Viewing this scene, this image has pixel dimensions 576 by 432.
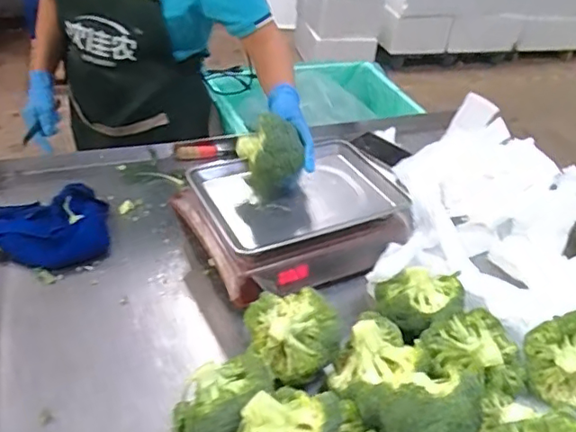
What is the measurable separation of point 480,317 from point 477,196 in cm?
37.8

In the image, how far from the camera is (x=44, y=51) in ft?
4.390

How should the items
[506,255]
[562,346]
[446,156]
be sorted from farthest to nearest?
[446,156] → [506,255] → [562,346]

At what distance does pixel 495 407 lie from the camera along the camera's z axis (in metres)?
0.706

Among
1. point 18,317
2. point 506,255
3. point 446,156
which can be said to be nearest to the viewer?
point 18,317

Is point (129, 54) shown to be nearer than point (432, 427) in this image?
No

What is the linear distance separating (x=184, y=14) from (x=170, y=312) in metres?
0.646

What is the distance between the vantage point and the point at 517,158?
1.161m

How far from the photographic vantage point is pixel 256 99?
1609 millimetres

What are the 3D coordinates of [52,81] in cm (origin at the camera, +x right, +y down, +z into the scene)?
(-55.6, -31.8, 132.1)

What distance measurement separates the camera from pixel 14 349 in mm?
809

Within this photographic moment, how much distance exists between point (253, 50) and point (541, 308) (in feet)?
2.950

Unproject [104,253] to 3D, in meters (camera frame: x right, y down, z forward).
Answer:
(-0.314, 0.064, 0.958)

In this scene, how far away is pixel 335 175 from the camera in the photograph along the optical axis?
1.059 m

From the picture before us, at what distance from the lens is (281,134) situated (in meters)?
0.881

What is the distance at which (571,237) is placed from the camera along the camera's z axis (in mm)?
1006

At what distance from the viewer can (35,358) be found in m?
0.799

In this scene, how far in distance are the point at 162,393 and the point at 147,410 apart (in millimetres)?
29

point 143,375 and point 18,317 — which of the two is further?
point 18,317

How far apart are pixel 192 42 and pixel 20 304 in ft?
2.277

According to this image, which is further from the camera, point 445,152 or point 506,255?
point 445,152

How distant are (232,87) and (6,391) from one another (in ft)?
3.360

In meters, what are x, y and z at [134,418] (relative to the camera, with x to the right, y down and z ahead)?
(-0.204, 0.269, 0.741)
